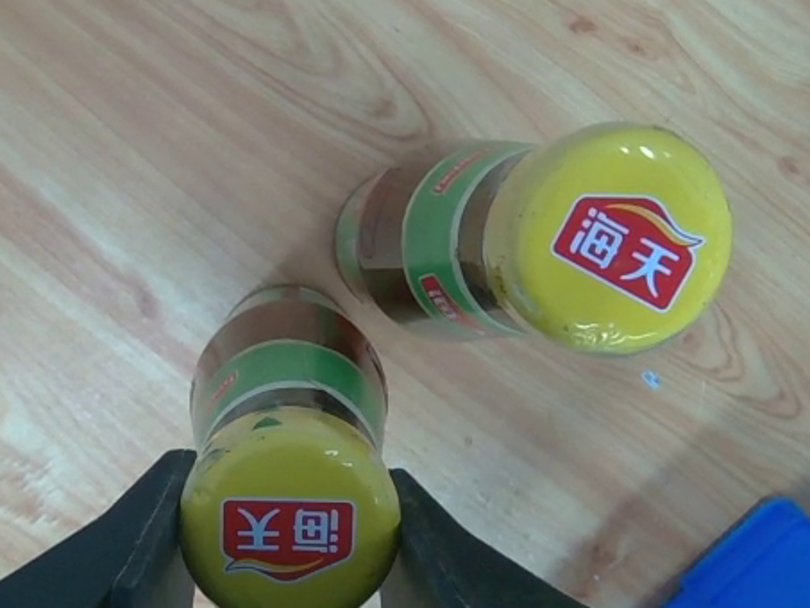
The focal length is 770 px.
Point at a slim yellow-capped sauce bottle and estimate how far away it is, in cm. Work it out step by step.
Pixel: (286, 506)
Edges: (199, 457), (379, 457)
Apparent size = 379 - 199 = 180 px
Actual size ≈ 2.6 cm
Depth = focal length · actual size / apparent size = 770 · 2.6 / 180 = 11.1 cm
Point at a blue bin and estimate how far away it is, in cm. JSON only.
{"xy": [787, 569], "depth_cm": 28.2}
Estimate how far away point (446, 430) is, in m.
0.306
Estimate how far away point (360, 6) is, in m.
0.278
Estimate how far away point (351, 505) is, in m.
0.110
